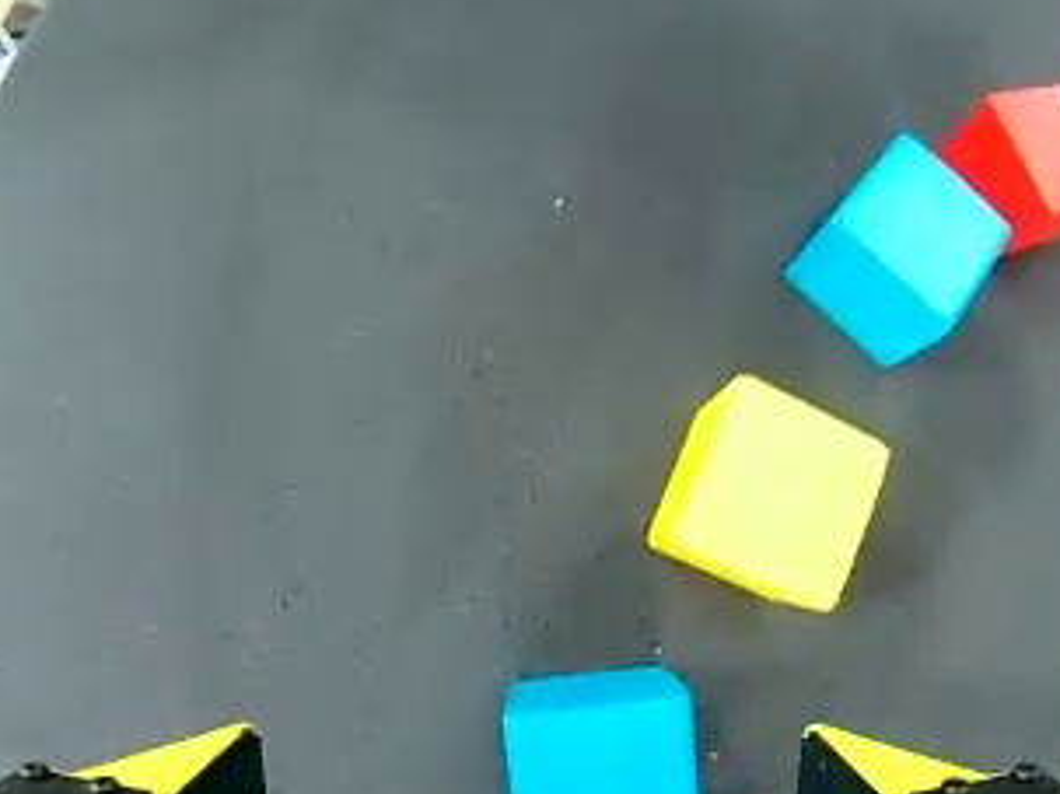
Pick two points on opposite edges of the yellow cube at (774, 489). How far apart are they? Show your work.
Actual span ≈ 3.1 cm
Opposite edges: (734, 587), (810, 403)
Apparent span = √((810 - 734)² + (587 - 403)²) = 199 px
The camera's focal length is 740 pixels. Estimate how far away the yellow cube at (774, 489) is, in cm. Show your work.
Distance = focal length × actual span / apparent span = 740 × 3.1 / 199 = 11.5 cm
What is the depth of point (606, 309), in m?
0.144
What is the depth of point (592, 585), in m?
0.139
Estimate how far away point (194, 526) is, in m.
0.140
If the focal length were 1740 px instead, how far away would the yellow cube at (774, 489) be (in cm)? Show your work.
Distance = focal length × actual span / apparent span = 1740 × 3.1 / 199 = 27.1 cm
